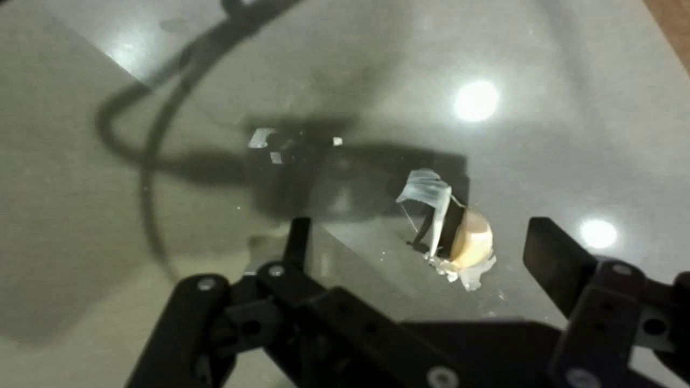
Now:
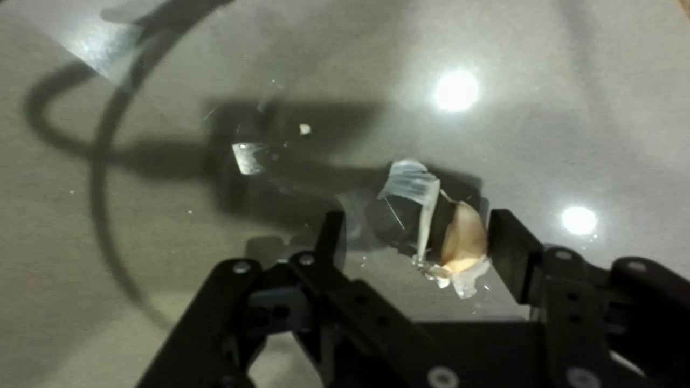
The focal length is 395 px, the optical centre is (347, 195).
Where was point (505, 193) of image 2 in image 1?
[510, 200]
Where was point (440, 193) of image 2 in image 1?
[451, 198]
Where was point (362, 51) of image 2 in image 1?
[387, 77]
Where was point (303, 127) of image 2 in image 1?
[335, 139]
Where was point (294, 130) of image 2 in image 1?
[327, 142]
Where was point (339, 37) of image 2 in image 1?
[368, 65]
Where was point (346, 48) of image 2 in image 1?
[373, 75]
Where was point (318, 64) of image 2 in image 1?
[350, 87]
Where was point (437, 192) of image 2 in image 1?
[448, 197]
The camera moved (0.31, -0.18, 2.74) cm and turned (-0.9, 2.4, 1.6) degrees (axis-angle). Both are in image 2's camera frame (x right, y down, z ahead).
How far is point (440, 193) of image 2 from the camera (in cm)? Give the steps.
In image 1: (451, 198)
Lens distortion: small
With the camera's turn undone = (451, 198) rotated by (0.9, -2.4, -1.6) degrees = (433, 189)
Disparity in x = 433 - 440 = -7 px, too small to triangulate
Estimated depth ≈ 16.7 cm
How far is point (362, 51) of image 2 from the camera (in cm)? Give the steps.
In image 1: (387, 77)
Lens distortion: small
With the camera's turn undone = (387, 77) rotated by (0.9, -2.4, -1.6) degrees = (367, 70)
Disparity in y = 70 - 51 = 19 px
Pixels from centre = 70 - 195 = -125 px
Depth = (focal length × move down - pixels from centre × move ahead) / disparity = (395 × (-0.18) - (-125) × 2.74) / 19 = (-71.1 - (-342.5)) / 19 = 271.4 / 19 = 14.3 cm
